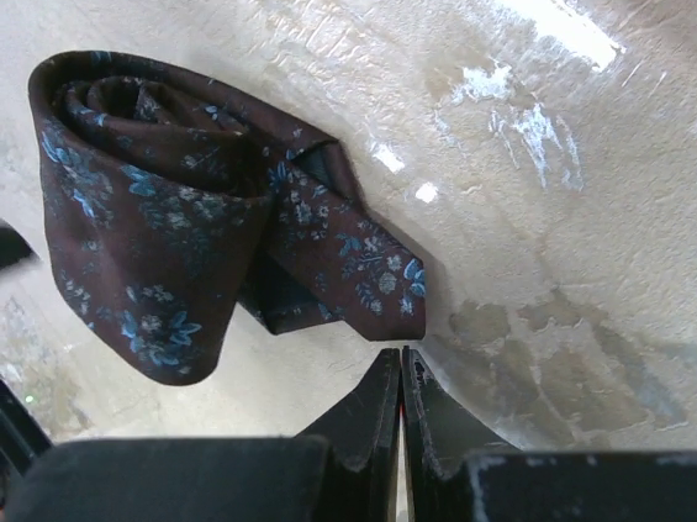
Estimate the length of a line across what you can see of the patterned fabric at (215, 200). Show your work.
Actual size ≈ 10.3 cm
Endpoints: (47, 234), (352, 173)
Size in the image = √((352 - 47)² + (234 - 173)²) = 311 px
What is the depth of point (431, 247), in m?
0.154
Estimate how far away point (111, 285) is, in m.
0.145
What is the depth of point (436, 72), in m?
0.139
